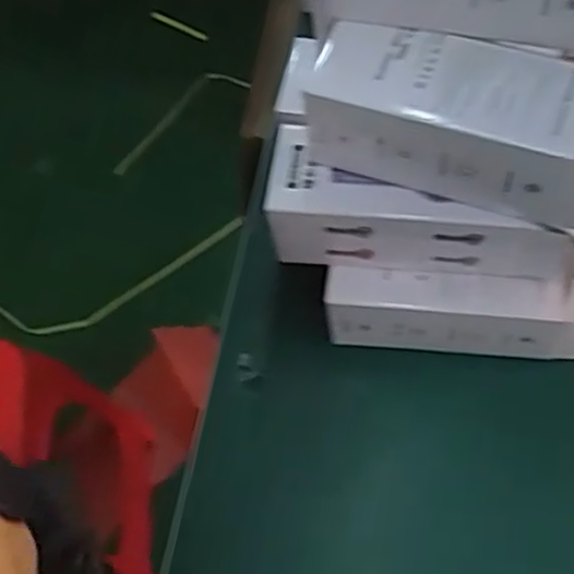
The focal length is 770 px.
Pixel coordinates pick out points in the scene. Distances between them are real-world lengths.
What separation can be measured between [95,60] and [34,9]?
27.0 cm

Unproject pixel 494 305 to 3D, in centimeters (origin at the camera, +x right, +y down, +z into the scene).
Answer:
(14.2, 1.2, 51.5)

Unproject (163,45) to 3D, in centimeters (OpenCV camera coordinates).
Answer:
(-31.1, -61.1, 193.0)

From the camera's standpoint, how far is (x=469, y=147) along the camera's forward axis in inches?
16.76

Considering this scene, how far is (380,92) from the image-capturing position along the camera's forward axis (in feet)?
1.44

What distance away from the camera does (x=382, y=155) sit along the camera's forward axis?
18.56 inches

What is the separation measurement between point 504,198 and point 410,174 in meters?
0.06

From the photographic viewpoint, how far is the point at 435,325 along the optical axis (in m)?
0.54

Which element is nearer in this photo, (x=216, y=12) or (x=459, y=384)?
(x=459, y=384)

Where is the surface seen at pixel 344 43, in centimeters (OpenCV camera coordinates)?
(3.7, -15.6, 48.3)

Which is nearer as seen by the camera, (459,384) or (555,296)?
(555,296)

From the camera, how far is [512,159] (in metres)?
0.42

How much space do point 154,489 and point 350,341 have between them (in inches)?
31.65

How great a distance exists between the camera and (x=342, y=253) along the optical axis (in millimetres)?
527

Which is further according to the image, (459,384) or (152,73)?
(152,73)

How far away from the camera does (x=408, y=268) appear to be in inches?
21.02

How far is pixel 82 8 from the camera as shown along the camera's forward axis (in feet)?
6.71

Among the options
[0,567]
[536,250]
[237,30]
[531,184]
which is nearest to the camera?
[0,567]

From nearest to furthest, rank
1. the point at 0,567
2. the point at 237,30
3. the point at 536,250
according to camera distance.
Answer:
the point at 0,567 → the point at 536,250 → the point at 237,30

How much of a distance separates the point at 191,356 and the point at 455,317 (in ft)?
2.88

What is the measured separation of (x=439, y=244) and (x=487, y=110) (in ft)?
0.38

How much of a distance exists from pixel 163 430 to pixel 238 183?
719 millimetres

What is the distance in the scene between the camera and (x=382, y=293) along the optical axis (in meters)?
0.54
